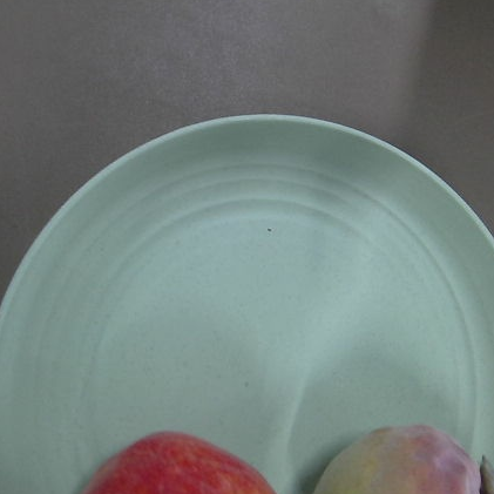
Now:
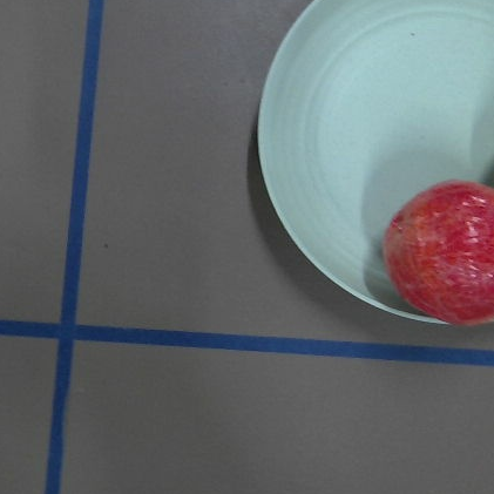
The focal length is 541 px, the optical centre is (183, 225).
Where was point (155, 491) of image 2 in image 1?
out of view
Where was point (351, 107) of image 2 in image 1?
[159, 311]
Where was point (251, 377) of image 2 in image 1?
out of view
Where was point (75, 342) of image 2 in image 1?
out of view
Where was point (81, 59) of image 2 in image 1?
out of view
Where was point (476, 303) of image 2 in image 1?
out of view
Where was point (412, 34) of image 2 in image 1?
[269, 229]
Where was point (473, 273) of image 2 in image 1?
out of view
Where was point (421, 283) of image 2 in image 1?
out of view
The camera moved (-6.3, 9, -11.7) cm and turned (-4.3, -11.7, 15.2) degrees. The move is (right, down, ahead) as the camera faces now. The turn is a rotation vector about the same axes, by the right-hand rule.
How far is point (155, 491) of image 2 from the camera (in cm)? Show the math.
In image 1: out of view, so can't triangulate
Estimated depth ≈ 34.9 cm
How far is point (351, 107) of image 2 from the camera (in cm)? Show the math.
In image 1: (159, 311)
Lens distortion: small
With the camera's turn undone = (159, 311) rotated by (4.3, 11.7, -15.2) degrees = (287, 260)
Parallax in y = 260 - 107 = 153 px
Pixels from centre = 260 - 225 = 35 px
Depth = (focal length · move down - pixels from centre · move ahead) / parallax = (541 · 9 - 35 · (-11.7)) / 153 = (4869 - (-409.5)) / 153 = 5278.5 / 153 = 34.5 cm
